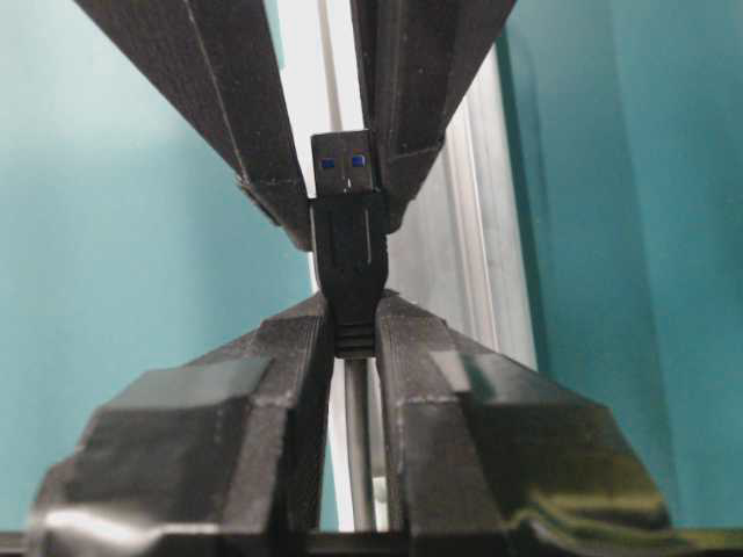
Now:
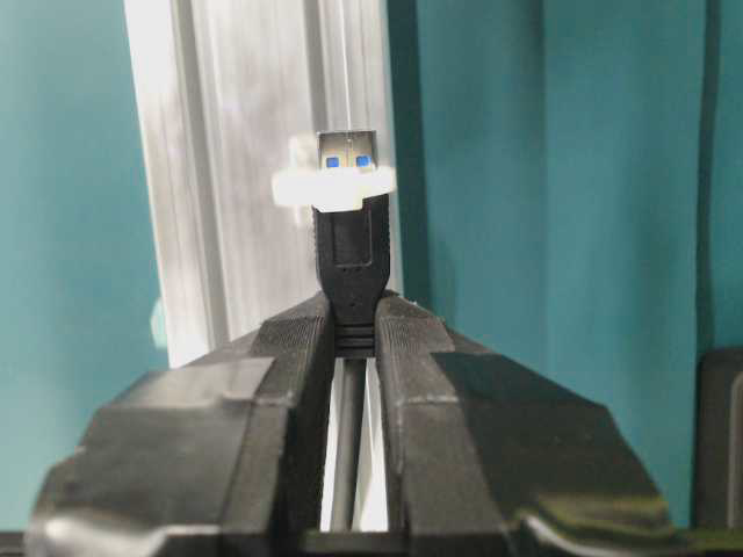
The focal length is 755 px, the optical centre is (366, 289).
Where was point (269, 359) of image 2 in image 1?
on the gripper
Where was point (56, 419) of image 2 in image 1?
[179, 184]
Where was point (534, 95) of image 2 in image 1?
out of view
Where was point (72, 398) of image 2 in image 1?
[194, 163]
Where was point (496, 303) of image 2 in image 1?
[571, 56]
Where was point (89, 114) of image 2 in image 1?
out of view
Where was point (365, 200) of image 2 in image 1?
moved
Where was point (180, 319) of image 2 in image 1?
[292, 76]
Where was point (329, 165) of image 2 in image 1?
moved
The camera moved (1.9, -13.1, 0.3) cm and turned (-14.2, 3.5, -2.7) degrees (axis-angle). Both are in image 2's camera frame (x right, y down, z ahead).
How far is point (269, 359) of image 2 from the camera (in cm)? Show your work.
Match in image 1: it moves with the camera, so can't triangulate
Estimated depth ≈ 10.1 cm
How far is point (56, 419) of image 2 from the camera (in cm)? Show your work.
Match in image 1: (179, 184)
Lens distortion: small
Corrected for the turn = (179, 184) rotated by (14.2, -3.5, 2.7) degrees = (124, -33)
Shift in y = -33 - 419 = -452 px
Pixels from centre = -33 - 289 = -322 px
Depth = (focal length * move down - pixels from centre * move ahead) / shift = (755 * (-13.1) - (-322) * 0.3) / (-452) = (-9890.5 - (-96.6)) / (-452) = -9793.9 / (-452) = 21.7 cm
